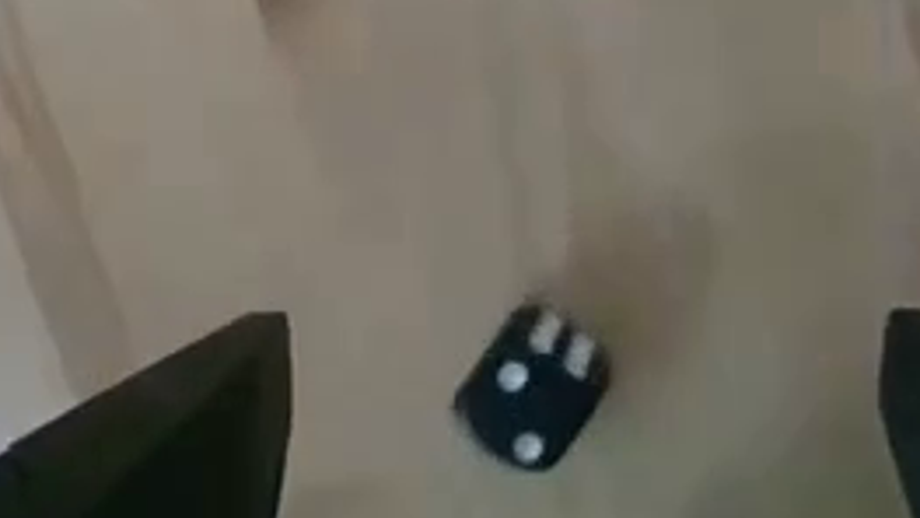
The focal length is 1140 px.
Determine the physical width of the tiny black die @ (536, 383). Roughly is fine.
13 mm
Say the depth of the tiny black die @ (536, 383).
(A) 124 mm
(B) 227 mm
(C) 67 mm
(A) 124 mm
